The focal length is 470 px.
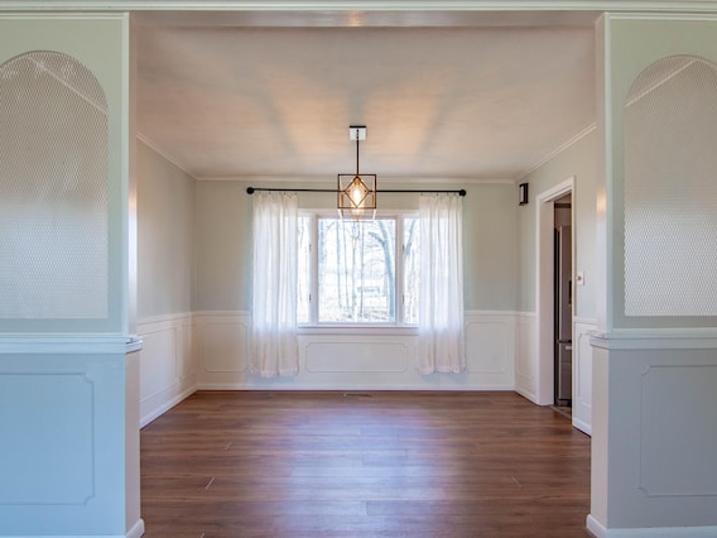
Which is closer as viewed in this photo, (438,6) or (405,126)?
(438,6)

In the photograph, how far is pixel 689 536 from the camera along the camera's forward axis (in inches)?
87.0

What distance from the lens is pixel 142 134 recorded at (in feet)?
13.1

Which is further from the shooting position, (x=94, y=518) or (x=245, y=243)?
(x=245, y=243)

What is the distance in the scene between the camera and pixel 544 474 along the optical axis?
10.2 feet

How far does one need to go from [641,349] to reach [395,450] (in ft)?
6.43

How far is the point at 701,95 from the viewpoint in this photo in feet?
7.45

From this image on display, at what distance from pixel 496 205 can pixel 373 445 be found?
10.8ft

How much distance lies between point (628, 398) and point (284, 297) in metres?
3.85

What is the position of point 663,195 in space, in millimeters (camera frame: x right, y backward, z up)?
(1445, -2252, 350)

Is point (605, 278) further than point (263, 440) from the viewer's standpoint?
No

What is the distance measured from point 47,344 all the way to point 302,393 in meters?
3.54

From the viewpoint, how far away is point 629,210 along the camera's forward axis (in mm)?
2233

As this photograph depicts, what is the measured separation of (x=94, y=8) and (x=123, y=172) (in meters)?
0.75

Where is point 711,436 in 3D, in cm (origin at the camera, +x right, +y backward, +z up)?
(166, -223, -79)

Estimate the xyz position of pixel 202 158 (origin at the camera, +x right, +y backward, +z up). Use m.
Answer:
(-1.57, -4.77, 1.11)

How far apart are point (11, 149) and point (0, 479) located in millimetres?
1503

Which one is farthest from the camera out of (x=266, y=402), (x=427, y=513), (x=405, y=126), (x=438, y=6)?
(x=266, y=402)

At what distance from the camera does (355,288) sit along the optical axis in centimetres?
571

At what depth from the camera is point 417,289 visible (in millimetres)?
5621

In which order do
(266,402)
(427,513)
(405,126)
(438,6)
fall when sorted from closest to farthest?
(438,6) → (427,513) → (405,126) → (266,402)

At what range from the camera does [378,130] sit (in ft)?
12.6

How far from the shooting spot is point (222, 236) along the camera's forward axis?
5.60 metres
